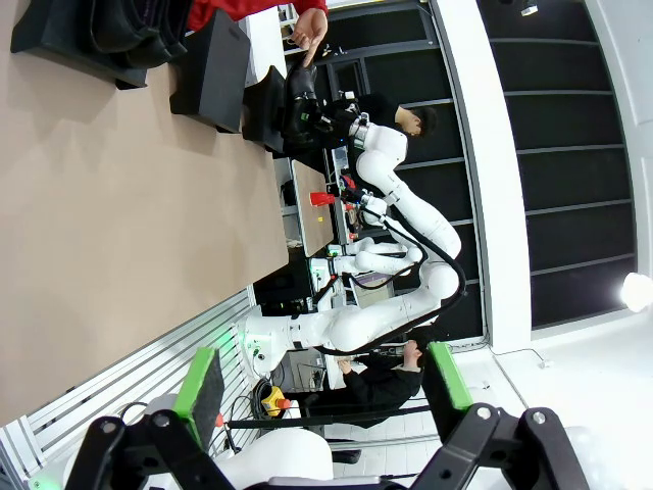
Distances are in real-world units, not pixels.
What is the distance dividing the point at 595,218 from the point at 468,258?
1.923 m

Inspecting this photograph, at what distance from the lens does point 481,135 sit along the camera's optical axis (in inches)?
168.57

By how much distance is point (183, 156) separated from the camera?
0.689m

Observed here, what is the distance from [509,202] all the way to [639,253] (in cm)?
220.8

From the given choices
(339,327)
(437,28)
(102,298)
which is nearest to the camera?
(102,298)

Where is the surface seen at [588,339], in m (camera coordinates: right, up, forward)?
(3.434, -1.163, 3.898)

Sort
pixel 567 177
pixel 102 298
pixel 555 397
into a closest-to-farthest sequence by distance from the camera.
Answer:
1. pixel 102 298
2. pixel 555 397
3. pixel 567 177

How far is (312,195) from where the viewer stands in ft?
8.310

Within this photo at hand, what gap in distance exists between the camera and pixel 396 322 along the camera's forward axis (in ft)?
3.487

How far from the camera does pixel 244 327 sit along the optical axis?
1148mm

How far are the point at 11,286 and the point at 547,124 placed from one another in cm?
523.8

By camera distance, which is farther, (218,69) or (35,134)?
(218,69)

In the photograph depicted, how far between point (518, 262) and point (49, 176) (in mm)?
4869

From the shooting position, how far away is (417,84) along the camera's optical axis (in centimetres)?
473.5

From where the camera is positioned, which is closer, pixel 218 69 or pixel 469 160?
pixel 218 69

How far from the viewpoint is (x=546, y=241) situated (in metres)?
4.267

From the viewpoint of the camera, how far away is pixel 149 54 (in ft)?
1.237

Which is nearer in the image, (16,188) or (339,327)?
(16,188)

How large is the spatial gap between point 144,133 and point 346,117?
676 mm

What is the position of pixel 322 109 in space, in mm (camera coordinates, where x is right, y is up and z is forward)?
(-10, 450, 1126)

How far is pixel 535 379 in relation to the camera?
3.470 meters

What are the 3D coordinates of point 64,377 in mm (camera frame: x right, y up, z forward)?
(-297, -144, 329)

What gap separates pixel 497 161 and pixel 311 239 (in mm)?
3160
